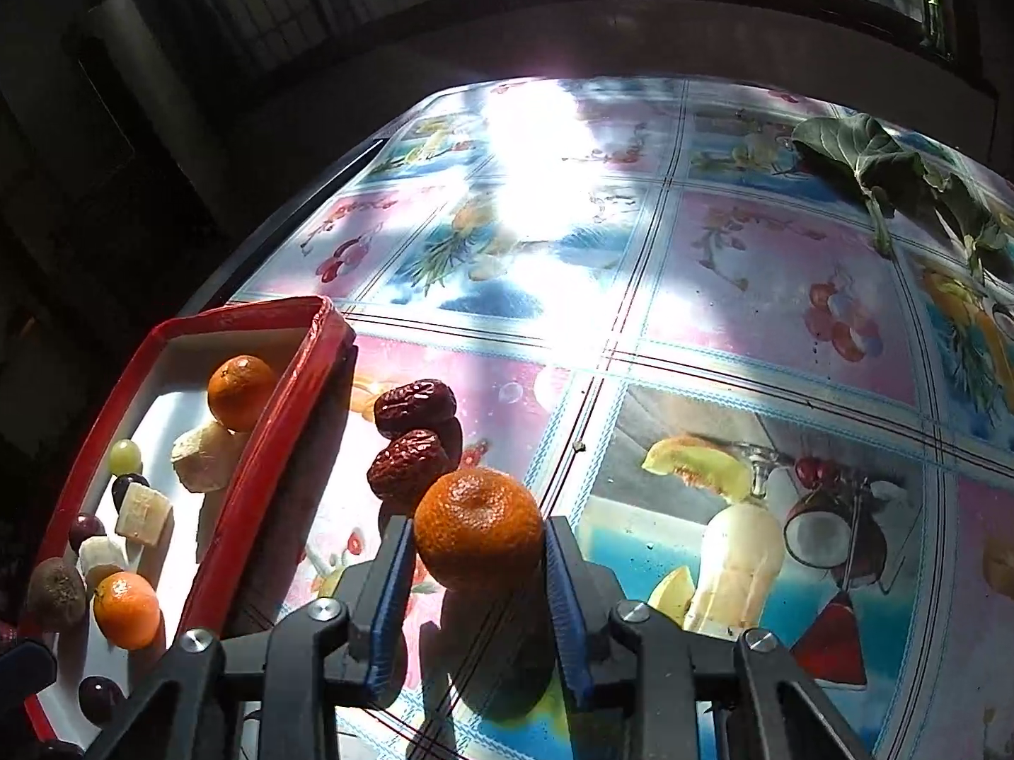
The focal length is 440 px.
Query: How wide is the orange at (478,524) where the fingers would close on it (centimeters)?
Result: 3.4 cm
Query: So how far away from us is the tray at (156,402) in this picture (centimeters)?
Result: 25.7 cm
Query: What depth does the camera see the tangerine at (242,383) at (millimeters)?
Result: 180 mm
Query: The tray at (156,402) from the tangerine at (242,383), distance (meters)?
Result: 0.149 m
